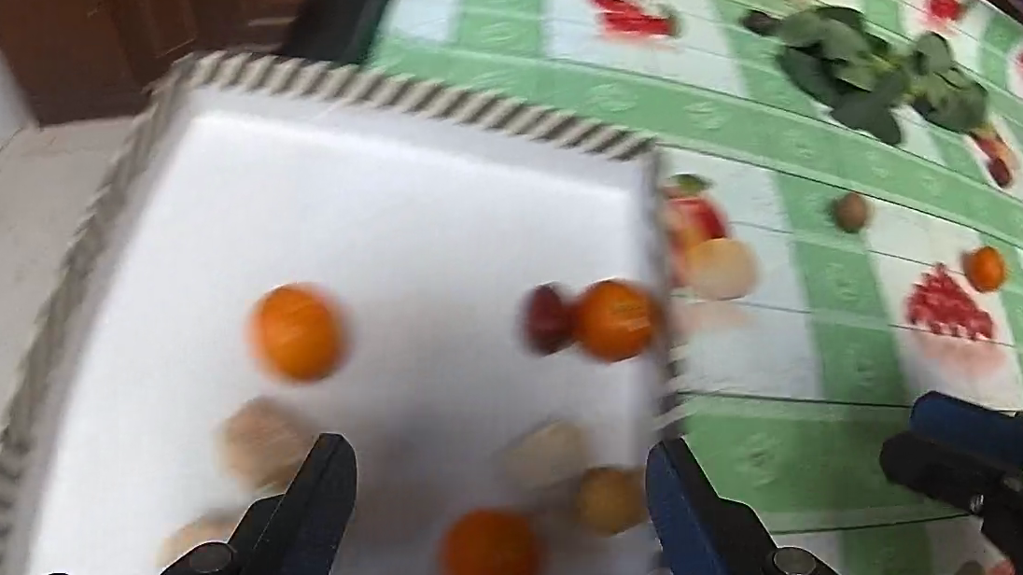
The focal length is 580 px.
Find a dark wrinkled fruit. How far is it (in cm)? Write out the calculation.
Position in the image: (550, 318)
Endpoints: (547, 285), (547, 353)
Size in the image = 353 - 285 = 68 px
True size ≈ 2.6 cm
Distance = focal length · true size / size in the image = 580 · 2.6 / 68 = 22.2 cm
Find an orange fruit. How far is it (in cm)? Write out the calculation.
Position in the image: (296, 335)
Endpoints: (296, 285), (296, 380)
Size in the image = 380 - 285 = 95 px
True size ≈ 3.2 cm
Distance = focal length · true size / size in the image = 580 · 3.2 / 95 = 19.5 cm
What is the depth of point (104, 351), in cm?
18.5
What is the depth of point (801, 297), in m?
0.263
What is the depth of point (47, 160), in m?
1.148
